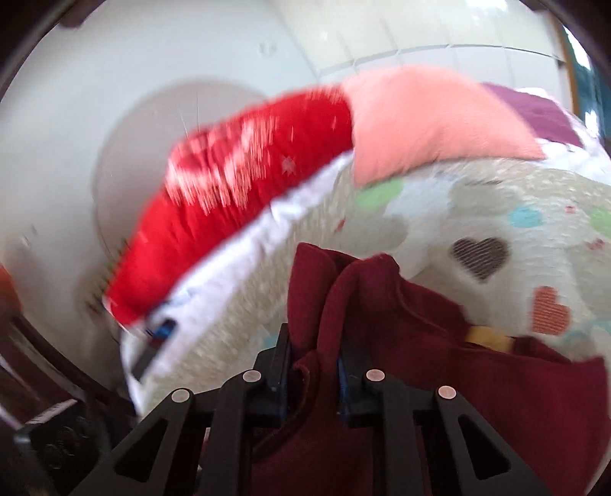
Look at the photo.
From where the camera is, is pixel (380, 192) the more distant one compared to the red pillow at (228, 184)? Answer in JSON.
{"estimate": false}
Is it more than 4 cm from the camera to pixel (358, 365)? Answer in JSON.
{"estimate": true}
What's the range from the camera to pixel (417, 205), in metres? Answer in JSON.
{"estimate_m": 0.324}
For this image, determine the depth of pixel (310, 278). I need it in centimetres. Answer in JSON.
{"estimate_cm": 12.9}
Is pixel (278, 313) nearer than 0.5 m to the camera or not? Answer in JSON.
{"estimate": true}
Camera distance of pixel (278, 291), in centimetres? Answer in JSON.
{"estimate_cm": 34.7}
